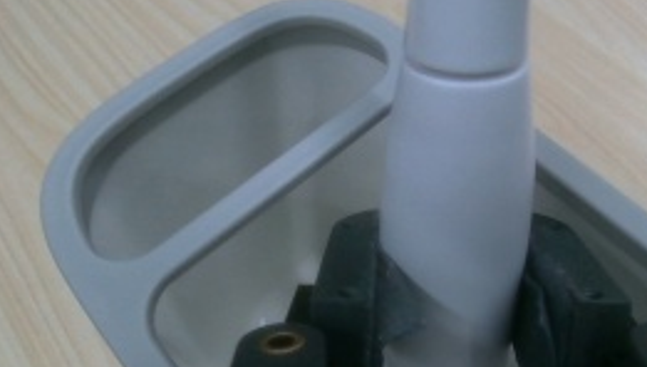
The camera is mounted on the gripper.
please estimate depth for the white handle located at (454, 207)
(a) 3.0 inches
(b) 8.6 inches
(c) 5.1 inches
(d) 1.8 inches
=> (a)
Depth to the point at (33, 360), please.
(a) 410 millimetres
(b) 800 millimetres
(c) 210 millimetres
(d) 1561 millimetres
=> (c)
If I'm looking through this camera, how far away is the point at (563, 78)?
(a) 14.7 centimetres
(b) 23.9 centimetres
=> (b)
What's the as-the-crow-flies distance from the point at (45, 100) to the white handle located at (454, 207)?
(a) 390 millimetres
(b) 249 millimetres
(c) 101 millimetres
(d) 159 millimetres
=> (b)
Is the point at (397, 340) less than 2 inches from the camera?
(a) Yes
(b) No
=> (b)
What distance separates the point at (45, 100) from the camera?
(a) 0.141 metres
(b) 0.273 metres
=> (b)
